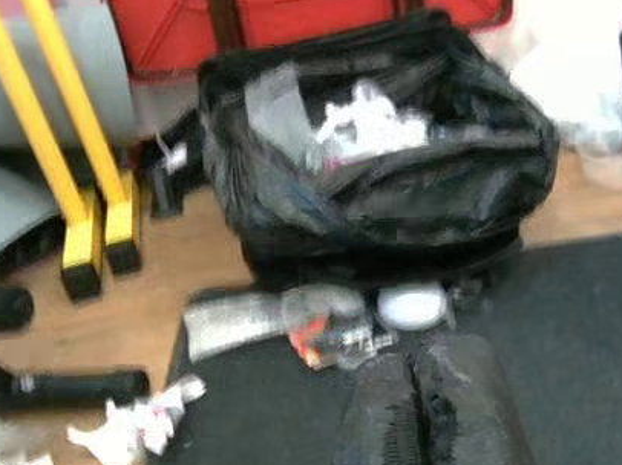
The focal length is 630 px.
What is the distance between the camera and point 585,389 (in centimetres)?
72.8

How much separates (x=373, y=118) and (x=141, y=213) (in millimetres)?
542

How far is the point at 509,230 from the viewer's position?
2.872 ft

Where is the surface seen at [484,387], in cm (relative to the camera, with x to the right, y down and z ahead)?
(2.1, 1.9, 7.4)

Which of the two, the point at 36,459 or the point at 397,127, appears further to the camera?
the point at 397,127

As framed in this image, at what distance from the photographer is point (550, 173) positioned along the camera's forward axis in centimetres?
86.2

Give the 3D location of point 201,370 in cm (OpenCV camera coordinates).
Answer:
(-14.9, 19.1, 87.3)

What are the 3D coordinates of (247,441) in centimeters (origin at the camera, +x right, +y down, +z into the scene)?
(-7.6, 25.4, 75.9)

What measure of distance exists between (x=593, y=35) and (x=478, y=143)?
561 millimetres

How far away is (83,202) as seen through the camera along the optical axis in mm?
1180

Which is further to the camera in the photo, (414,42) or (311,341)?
(414,42)

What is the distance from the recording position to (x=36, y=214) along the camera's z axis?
3.742ft

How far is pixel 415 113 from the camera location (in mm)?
999

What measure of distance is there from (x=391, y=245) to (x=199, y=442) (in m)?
0.34

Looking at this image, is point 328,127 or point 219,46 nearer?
point 328,127

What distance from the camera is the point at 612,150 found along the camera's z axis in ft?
3.87

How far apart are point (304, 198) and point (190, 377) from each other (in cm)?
29.4

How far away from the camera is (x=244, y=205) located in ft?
2.67

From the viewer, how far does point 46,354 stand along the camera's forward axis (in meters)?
0.97

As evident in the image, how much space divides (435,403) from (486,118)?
927 millimetres

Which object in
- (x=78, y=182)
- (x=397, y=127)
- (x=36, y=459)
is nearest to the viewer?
(x=36, y=459)

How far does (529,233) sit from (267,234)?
1.538 feet

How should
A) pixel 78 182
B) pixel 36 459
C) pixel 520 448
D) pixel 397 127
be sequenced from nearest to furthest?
pixel 520 448, pixel 36 459, pixel 397 127, pixel 78 182
